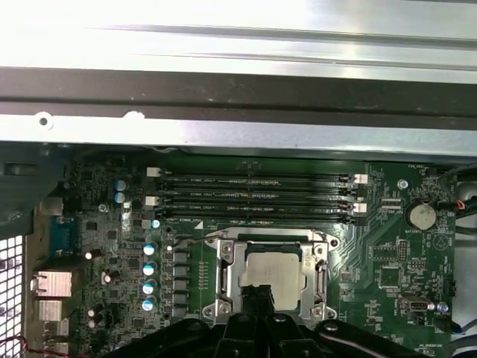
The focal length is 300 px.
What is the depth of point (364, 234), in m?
0.23
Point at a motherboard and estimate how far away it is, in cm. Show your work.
Pixel: (173, 230)
Edge pixels: (50, 253), (453, 253)
Apparent size = 453 - 50 = 403 px
Real size ≈ 30.4 cm
Distance from the camera = focal length · real size / apparent size = 300 · 30.4 / 403 = 22.6 cm
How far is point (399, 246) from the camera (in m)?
0.23
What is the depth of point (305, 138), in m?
0.07
